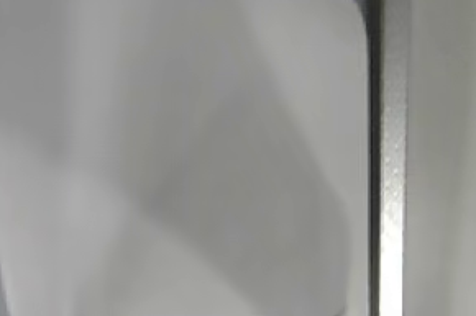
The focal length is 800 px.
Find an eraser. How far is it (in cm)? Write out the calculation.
Pixel: (178, 269)
Edge pixels: (6, 289), (366, 269)
Size in pixels = sqrt((366 - 6)**2 + (289 - 269)**2) = 361 px
Actual size ~ 6.1 cm
Depth = focal length * actual size / size in pixels = 800 * 6.1 / 361 = 13.5 cm
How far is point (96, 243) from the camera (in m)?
0.132
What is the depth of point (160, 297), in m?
0.137
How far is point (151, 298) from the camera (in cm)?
13.7
